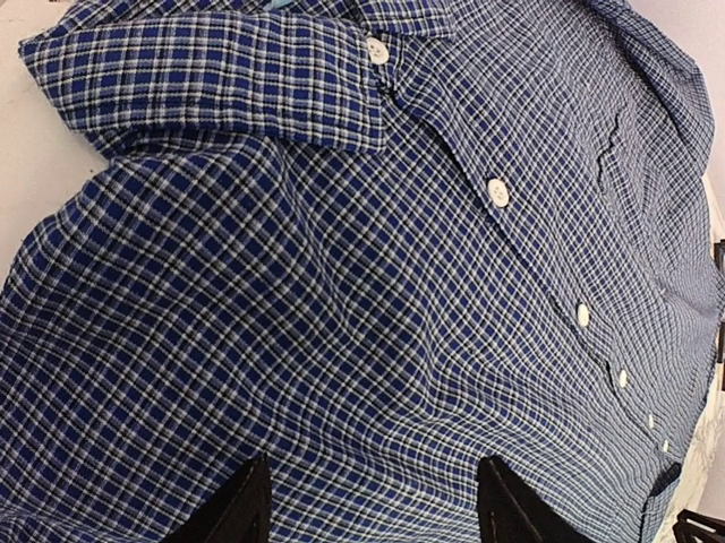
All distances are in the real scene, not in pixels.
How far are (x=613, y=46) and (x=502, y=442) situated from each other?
360 mm

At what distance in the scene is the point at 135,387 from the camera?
0.10 meters

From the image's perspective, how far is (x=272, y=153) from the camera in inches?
4.31

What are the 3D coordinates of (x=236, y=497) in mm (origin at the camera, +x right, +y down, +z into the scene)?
(-29, 48, 71)

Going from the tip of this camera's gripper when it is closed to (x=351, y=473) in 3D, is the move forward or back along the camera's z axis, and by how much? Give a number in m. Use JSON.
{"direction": "forward", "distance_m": 0.036}

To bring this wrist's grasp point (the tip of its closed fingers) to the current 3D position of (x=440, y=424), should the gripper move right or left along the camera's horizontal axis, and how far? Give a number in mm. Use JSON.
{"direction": "right", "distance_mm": 28}

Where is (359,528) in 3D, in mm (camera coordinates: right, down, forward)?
(-4, 100, 131)

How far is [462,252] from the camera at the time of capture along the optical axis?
159mm

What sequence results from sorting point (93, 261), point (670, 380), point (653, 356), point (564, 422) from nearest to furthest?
point (93, 261), point (564, 422), point (653, 356), point (670, 380)

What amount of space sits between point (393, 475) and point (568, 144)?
0.645 ft

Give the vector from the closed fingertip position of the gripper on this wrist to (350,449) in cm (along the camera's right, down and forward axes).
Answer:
(-0.8, 1.0, 3.8)

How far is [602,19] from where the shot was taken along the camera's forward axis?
256mm

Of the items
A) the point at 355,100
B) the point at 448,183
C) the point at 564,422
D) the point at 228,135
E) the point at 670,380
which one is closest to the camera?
the point at 228,135

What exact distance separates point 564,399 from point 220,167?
0.679ft

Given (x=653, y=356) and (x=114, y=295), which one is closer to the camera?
(x=114, y=295)

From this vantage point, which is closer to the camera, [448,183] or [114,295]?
[114,295]

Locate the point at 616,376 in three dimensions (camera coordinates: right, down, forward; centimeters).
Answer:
(17.8, 7.0, 23.1)

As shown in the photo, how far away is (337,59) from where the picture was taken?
12.0 cm

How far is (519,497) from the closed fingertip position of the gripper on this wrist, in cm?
4.0

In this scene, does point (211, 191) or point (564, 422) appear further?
point (564, 422)

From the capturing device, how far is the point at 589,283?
0.21 metres

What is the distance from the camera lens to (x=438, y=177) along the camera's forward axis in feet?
0.51

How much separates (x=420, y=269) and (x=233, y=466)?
0.10 m

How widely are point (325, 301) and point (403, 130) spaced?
0.255 feet

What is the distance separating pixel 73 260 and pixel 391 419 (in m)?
0.12

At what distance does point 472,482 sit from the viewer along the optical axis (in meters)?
0.16

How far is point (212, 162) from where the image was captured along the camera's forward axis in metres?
0.10
